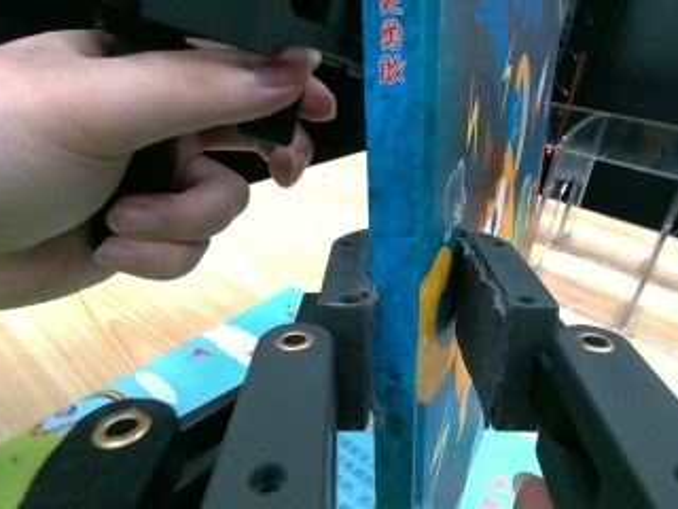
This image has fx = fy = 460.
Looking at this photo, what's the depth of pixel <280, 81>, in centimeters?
12.5 centimeters, roughly.
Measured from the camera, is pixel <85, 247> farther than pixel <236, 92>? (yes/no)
yes
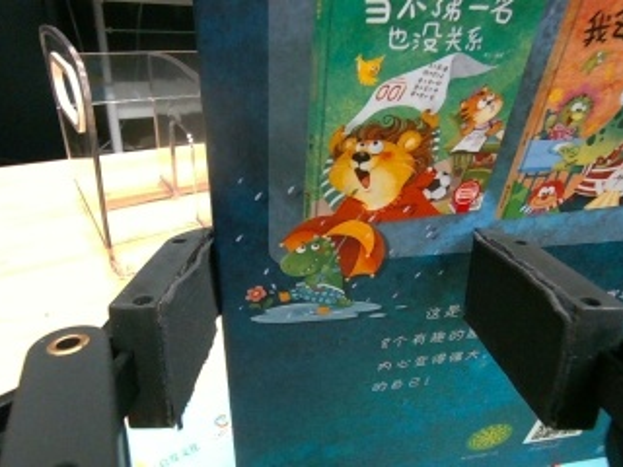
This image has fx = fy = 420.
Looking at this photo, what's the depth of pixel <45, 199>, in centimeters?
37.8 centimeters, roughly.
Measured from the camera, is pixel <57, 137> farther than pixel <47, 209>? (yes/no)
yes
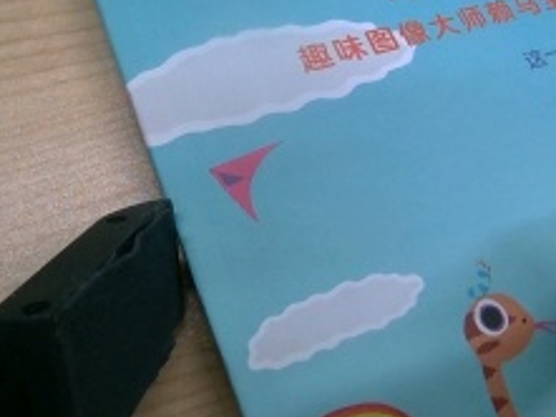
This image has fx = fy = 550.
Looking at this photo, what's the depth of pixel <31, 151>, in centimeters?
11.2 centimeters, roughly.
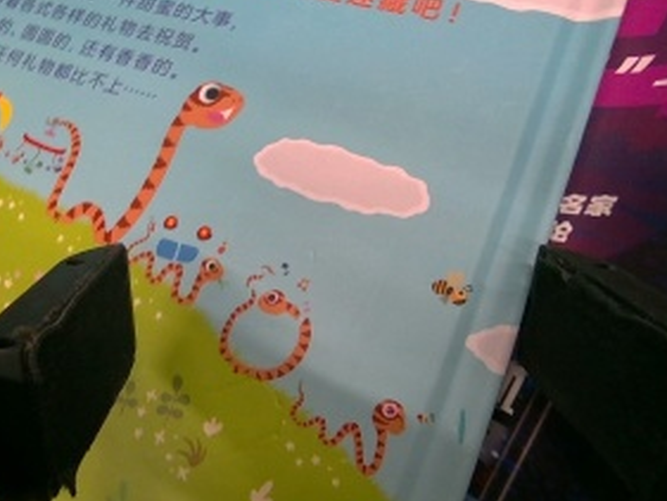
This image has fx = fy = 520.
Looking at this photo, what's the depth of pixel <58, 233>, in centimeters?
11.7 centimeters, roughly.
